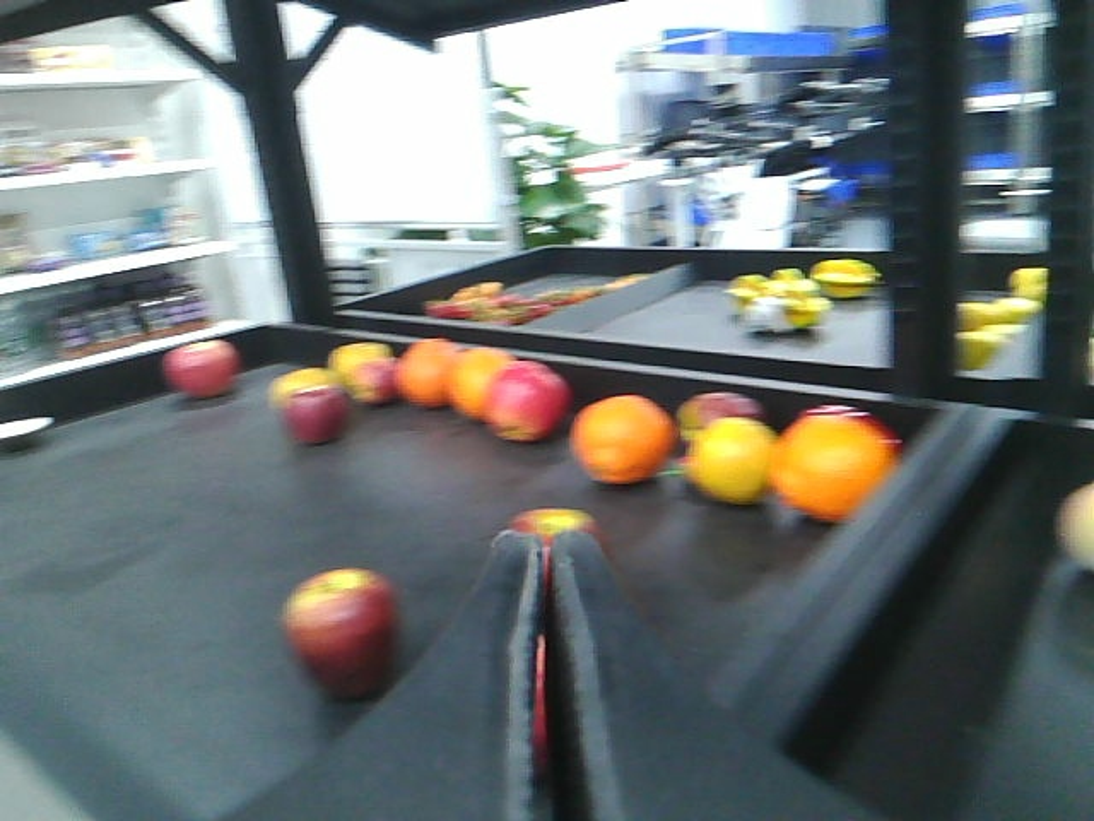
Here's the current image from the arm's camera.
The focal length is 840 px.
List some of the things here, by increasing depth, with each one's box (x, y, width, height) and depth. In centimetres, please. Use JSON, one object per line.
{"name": "orange fruit", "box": [769, 416, 130, 106], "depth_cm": 73.2}
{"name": "yellow fruit", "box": [684, 417, 92, 88], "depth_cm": 77.9}
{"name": "orange fruit", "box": [569, 395, 108, 89], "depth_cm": 84.3}
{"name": "yellow fruit", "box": [956, 328, 51, 43], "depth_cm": 106.7}
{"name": "orange fruit", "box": [448, 347, 67, 72], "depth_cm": 108.1}
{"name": "yellow fruit", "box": [268, 368, 72, 39], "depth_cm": 113.8}
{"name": "orange fruit", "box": [395, 337, 65, 70], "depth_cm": 115.2}

